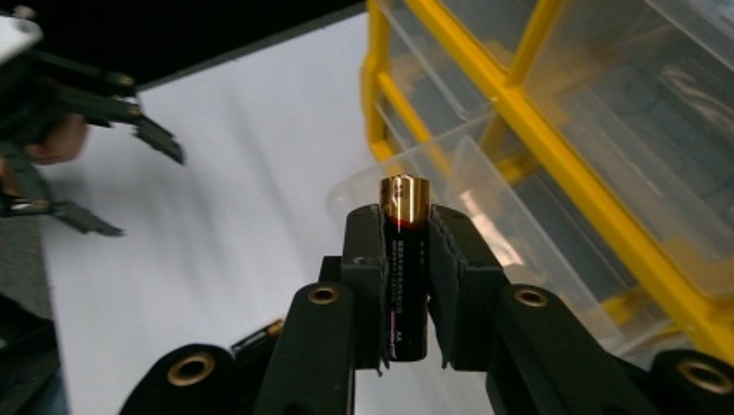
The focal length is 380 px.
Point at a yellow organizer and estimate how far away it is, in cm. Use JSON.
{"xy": [556, 66], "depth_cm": 15.6}
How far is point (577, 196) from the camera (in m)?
0.162
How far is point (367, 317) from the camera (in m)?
0.071
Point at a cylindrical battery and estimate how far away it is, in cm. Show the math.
Position in the image: (404, 189)
Endpoints: (405, 175), (405, 360)
Size in the image = 360 - 175 = 185 px
Physical size ~ 4.5 cm
Depth = focal length * physical size / size in the image = 380 * 4.5 / 185 = 9.2 cm
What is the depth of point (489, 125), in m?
0.200
